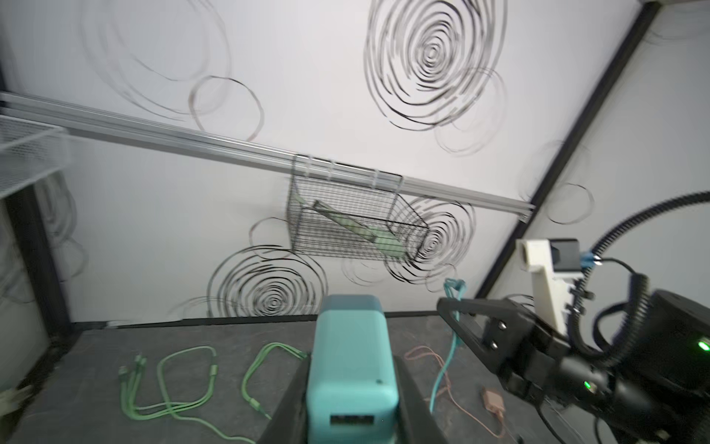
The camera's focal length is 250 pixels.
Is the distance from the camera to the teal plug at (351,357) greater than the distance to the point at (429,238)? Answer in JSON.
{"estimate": false}
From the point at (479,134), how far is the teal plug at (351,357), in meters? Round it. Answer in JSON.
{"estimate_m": 0.71}
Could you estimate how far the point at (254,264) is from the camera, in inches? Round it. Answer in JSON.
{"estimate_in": 25}
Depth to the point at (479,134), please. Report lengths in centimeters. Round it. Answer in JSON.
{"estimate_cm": 65}
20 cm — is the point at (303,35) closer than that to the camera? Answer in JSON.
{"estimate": false}
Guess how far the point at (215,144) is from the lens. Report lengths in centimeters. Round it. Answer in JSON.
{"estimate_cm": 48}
